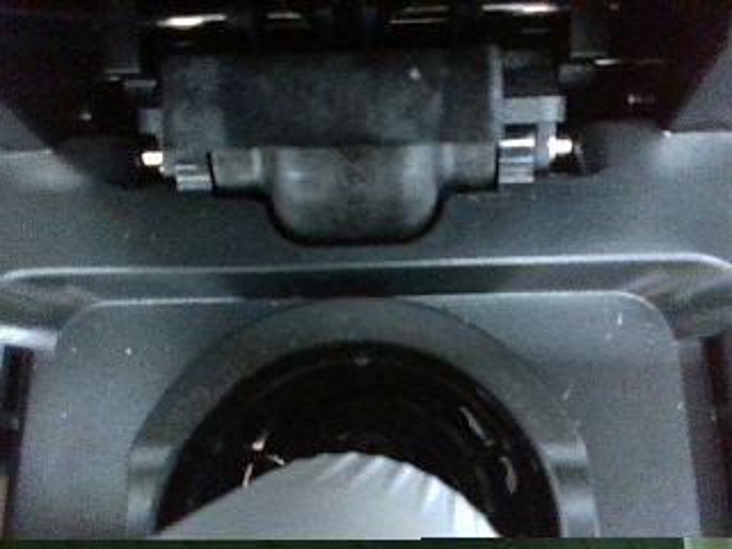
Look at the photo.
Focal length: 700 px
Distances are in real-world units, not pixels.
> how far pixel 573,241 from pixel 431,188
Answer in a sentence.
Measured in 3D, the distance from pixel 573,241 to pixel 431,188 is 2.0 cm.
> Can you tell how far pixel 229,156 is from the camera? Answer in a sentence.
From the lens, pixel 229,156 is about 9.3 cm away.
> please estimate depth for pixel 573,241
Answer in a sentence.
The distance between the lens and pixel 573,241 is 9.1 cm.
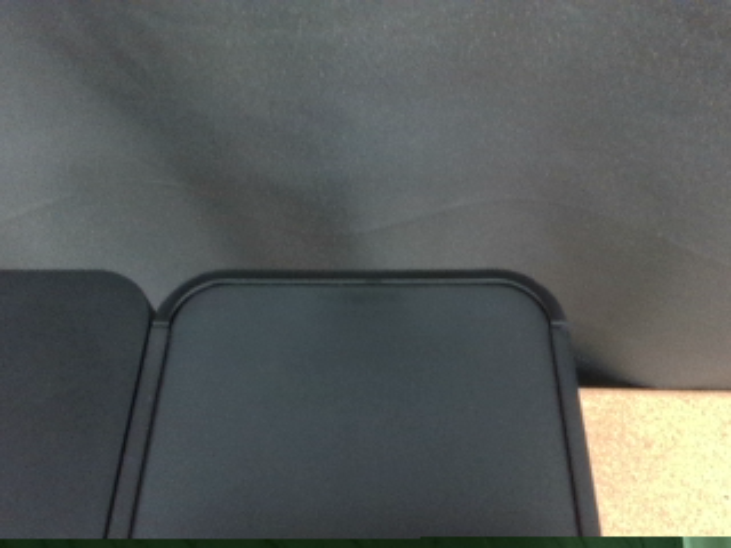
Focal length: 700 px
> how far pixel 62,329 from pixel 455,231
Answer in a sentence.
Measured in 3D, the distance from pixel 62,329 to pixel 455,231 is 22.6 cm.
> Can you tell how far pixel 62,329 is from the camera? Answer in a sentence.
From the lens, pixel 62,329 is about 20.4 cm away.
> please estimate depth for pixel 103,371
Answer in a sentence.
The distance between the lens and pixel 103,371 is 19.7 cm.
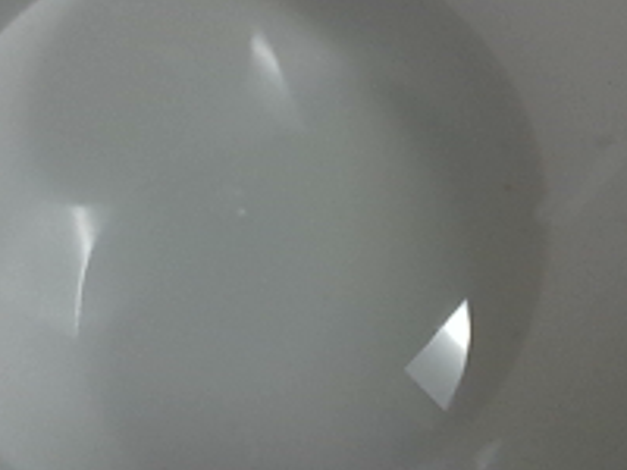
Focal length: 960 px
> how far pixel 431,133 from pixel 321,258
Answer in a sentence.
Measured in 3D, the distance from pixel 431,133 to pixel 321,258 is 3.1 cm.
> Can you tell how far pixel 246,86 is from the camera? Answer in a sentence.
From the lens, pixel 246,86 is about 18.2 cm away.
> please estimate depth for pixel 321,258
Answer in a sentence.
The distance between the lens and pixel 321,258 is 17.1 cm.
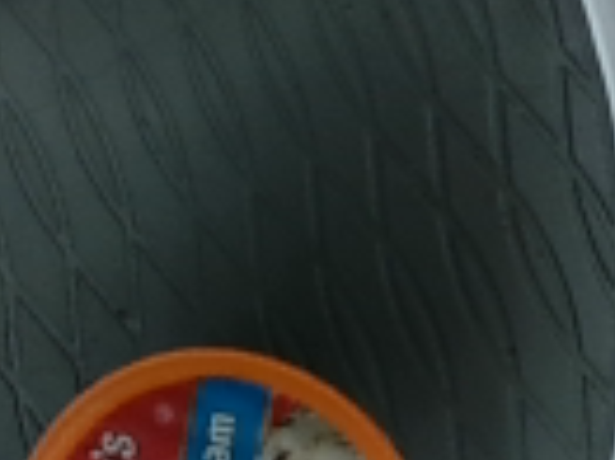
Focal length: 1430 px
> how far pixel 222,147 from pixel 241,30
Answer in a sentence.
Measured in 3D, the distance from pixel 222,147 to pixel 241,30 is 1.8 cm.
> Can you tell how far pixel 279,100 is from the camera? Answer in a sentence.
From the lens, pixel 279,100 is about 21.6 cm away.
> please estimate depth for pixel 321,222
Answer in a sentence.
The distance between the lens and pixel 321,222 is 21.6 cm.
